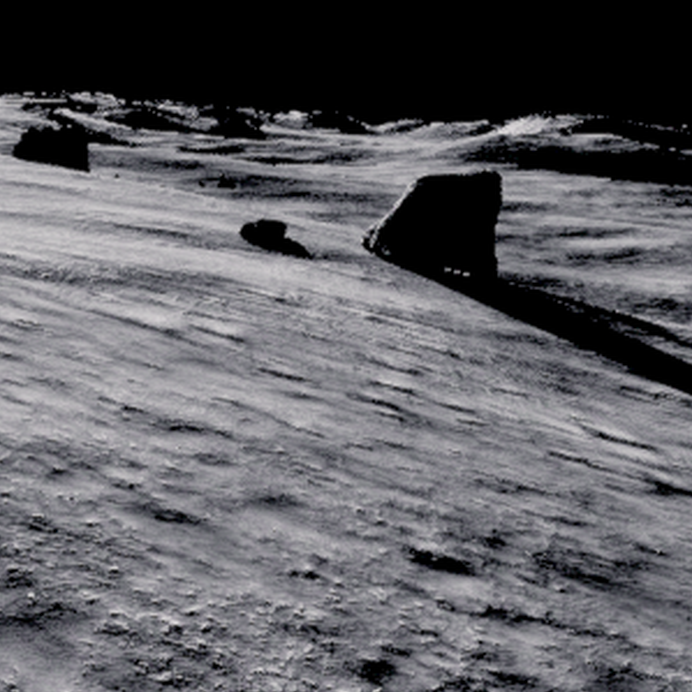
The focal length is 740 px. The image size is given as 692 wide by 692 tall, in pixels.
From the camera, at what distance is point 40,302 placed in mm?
15287

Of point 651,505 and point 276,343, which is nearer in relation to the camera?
point 651,505

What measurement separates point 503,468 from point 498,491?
138 cm

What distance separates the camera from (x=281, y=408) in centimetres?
1317

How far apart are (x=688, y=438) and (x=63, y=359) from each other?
17174mm

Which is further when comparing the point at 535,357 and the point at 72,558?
the point at 535,357

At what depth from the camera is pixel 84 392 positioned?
10.8 meters

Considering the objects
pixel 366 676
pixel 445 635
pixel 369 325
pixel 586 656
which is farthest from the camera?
pixel 369 325

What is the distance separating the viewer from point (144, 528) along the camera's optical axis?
7532 millimetres

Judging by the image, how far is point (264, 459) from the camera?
10.6m

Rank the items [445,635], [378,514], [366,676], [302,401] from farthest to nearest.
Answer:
1. [302,401]
2. [378,514]
3. [445,635]
4. [366,676]

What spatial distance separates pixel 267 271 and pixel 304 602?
25.6 metres

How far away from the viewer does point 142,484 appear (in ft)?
27.8

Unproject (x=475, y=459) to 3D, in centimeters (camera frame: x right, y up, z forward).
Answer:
(222, -211, 1389)

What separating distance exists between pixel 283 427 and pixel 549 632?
5.31 m

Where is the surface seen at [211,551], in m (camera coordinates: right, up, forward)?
(-1.42, -2.20, 7.58)

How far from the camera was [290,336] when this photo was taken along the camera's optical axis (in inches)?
758

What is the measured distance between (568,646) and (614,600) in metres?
1.85

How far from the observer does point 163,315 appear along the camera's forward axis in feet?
57.7

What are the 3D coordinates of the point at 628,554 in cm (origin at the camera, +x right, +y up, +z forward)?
(406, -316, 1169)

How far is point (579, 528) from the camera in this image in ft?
39.5

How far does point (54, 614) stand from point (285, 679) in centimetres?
207

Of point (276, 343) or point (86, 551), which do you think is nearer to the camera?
point (86, 551)
